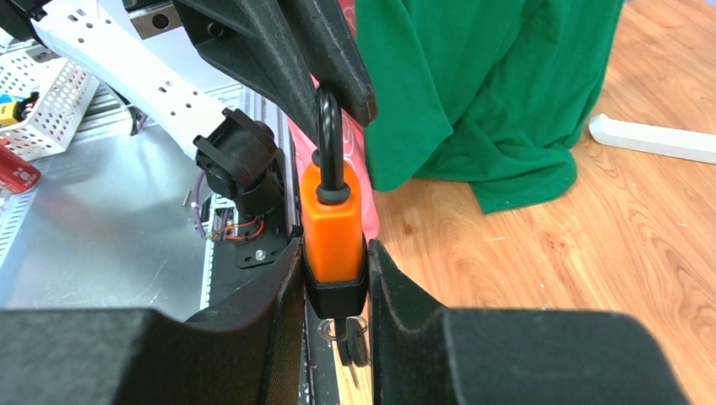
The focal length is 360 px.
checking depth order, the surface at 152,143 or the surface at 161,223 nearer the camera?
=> the surface at 161,223
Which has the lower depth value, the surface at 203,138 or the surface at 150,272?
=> the surface at 203,138
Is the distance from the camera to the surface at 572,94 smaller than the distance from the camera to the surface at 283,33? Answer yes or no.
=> no
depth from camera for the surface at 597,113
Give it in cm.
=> 51 cm
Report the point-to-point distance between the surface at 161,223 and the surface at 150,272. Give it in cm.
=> 8 cm
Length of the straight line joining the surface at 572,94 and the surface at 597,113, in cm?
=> 9 cm
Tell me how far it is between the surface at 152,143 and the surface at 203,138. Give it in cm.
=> 34 cm
